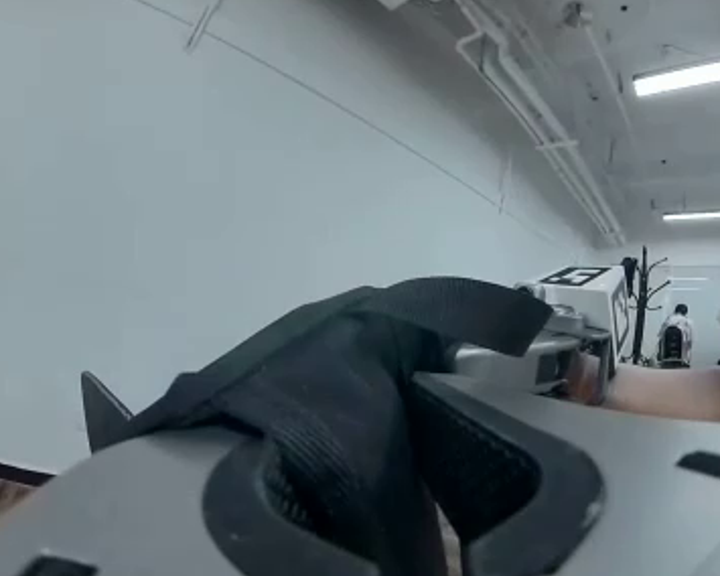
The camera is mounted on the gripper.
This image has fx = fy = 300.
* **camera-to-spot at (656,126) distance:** 2.4 meters
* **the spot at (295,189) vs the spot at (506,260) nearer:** the spot at (295,189)
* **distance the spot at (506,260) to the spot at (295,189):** 2.2 meters
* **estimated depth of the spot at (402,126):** 1.8 meters
